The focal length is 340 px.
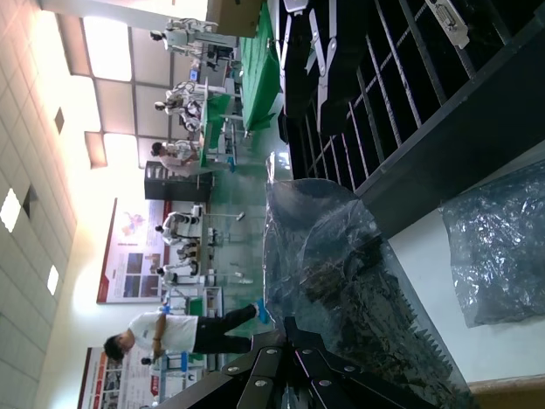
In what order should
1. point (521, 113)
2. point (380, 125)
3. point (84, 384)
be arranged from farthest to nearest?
point (84, 384) > point (380, 125) > point (521, 113)

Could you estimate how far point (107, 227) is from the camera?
768.6 centimetres

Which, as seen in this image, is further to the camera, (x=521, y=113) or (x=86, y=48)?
(x=86, y=48)

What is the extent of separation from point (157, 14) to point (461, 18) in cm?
661.2

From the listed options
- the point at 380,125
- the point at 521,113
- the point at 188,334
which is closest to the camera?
the point at 521,113

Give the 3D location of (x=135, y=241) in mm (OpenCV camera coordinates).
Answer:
(-3067, 832, 7670)

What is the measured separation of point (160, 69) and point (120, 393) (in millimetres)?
6195

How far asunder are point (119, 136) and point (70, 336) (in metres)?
4.293

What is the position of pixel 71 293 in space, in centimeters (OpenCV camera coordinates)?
(-406.0, 178.7, 685.1)

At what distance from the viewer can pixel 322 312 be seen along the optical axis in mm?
190

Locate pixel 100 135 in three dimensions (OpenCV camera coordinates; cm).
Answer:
(-386.9, -154.7, 766.6)

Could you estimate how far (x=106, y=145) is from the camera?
25.746 feet

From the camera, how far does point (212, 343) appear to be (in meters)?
3.874

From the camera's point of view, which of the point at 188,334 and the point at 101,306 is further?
the point at 101,306

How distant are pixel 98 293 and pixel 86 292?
0.767 ft

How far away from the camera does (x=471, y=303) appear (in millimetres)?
387

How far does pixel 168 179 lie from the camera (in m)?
7.863

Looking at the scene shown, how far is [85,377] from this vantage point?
242.19 inches

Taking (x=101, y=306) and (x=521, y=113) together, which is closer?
(x=521, y=113)

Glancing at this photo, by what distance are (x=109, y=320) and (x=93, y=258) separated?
138.3cm

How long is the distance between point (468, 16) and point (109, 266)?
8009 mm

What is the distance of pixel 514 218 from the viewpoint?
348 millimetres

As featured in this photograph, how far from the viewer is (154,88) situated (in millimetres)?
7125
